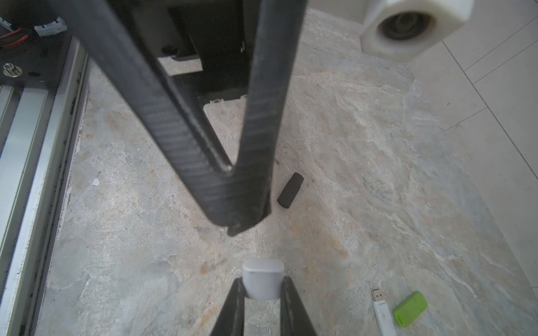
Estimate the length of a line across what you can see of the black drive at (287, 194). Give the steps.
True size ≈ 5.6 cm
Opposite edges: (281, 206), (300, 174)
Size in pixels = √((300 - 281)² + (206 - 174)²) = 37 px
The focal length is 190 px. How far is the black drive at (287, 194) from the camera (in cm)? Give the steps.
Depth = focal length · true size / size in pixels = 190 · 5.6 / 37 = 28.8 cm
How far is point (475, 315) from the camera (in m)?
0.28
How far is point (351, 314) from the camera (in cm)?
23.2
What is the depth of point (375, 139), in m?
0.37
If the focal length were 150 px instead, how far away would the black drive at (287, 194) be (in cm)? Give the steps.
Depth = focal length · true size / size in pixels = 150 · 5.6 / 37 = 22.7 cm
